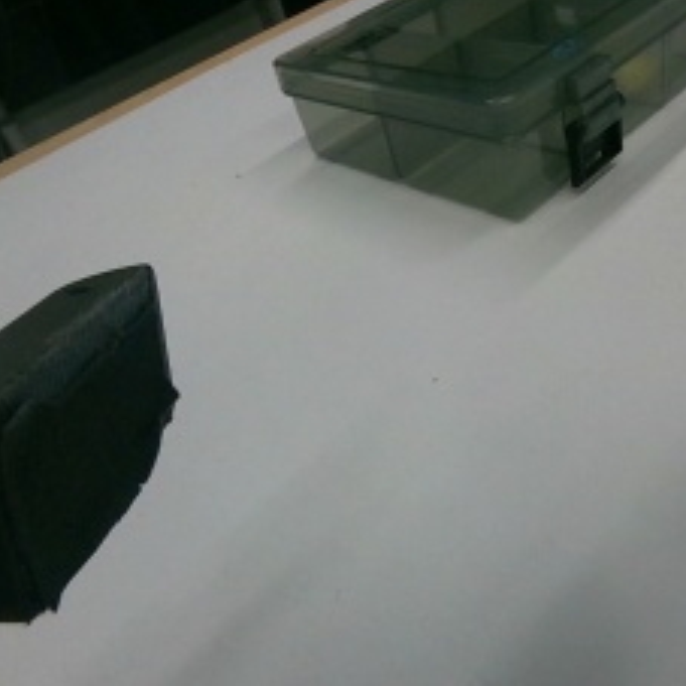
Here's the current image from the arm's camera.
Tell me the distance from the viewpoint to the box at column 475, row 89. Use centimeters. Tell me briefly.
Answer:
21.4 centimeters, roughly.
Can you estimate how far the black latch at column 593, row 128 is from the box at column 475, row 89, in centimeters? Tell me briefly.
Answer:
About 4.4 centimeters apart.
Length of the black latch at column 593, row 128, in centimeters? Tell me briefly.
Answer:
I make the black latch at column 593, row 128 about 4.0 centimeters.
